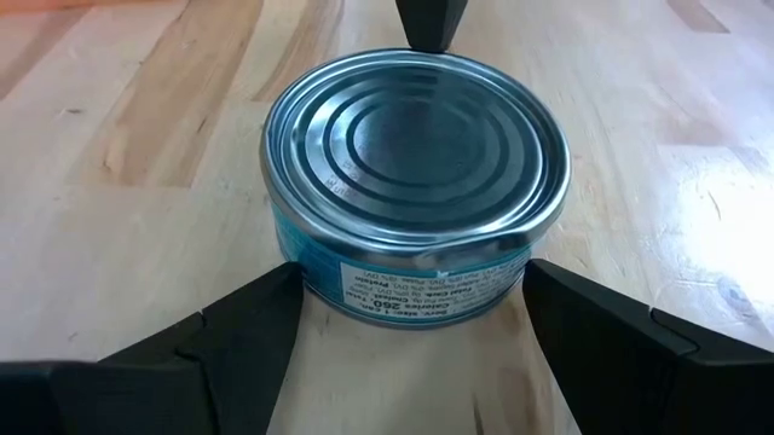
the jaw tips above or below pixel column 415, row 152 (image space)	below
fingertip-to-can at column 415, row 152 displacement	left: 0.2 centimetres / up: 3.5 centimetres / forward: 0.7 centimetres
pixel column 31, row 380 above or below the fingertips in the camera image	below
